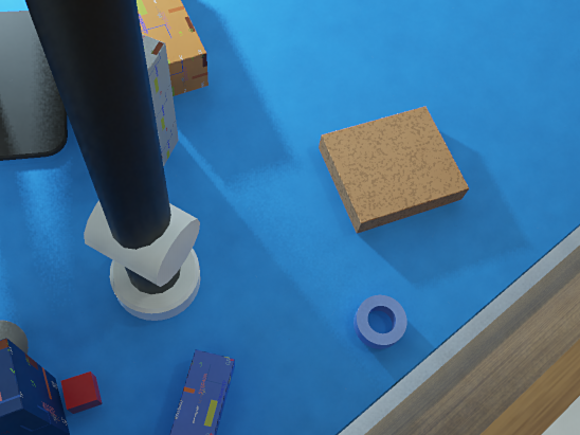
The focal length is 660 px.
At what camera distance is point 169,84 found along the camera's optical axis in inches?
28.23

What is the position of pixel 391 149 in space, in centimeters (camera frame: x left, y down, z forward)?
(-12.5, -8.4, 80.9)

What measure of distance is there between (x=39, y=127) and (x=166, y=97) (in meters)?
0.187

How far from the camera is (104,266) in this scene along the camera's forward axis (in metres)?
0.752

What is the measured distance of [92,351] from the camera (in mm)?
712

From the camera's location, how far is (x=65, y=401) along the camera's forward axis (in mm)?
689

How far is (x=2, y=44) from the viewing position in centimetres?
85.2

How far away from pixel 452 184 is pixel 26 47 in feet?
1.846

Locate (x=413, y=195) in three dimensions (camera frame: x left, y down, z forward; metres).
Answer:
(-0.148, -0.027, 0.785)

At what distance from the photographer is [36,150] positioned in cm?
79.4

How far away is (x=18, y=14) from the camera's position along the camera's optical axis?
0.874 metres

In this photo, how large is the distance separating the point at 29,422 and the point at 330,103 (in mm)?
518

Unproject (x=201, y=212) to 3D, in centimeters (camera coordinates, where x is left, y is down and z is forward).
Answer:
(10.4, -0.6, 78.9)

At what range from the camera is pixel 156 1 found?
82.9cm

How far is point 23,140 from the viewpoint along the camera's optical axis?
2.620ft
